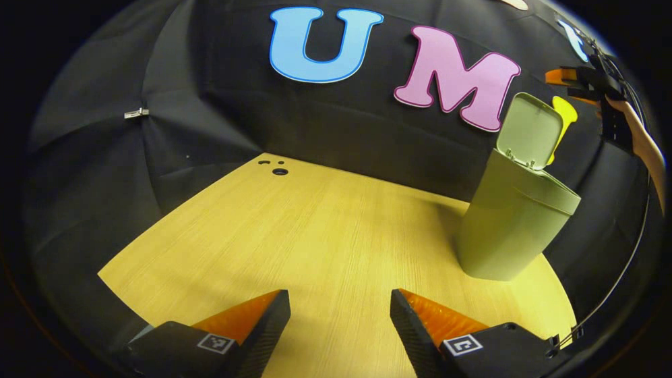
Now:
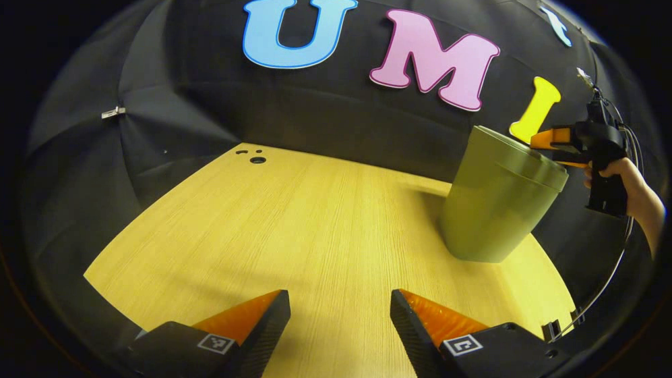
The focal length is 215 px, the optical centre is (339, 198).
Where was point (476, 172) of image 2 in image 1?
[493, 193]
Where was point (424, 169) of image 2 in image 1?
[442, 188]
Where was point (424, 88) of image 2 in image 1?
[447, 107]
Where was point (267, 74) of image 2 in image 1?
[293, 87]
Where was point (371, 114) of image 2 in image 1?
[393, 131]
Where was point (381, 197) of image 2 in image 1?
[400, 214]
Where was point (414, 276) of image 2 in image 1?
[428, 290]
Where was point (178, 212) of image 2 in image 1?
[200, 219]
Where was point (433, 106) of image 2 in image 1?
[454, 127]
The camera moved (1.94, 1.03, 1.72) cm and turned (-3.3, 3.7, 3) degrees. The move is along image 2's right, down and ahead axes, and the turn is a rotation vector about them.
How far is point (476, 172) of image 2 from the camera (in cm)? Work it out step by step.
In image 1: (493, 193)
Lens distortion: too large to triangulate
Depth: about 38.1 cm
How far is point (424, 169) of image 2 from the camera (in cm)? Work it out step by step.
In image 1: (442, 188)
Lens distortion: too large to triangulate
Depth: about 69.7 cm
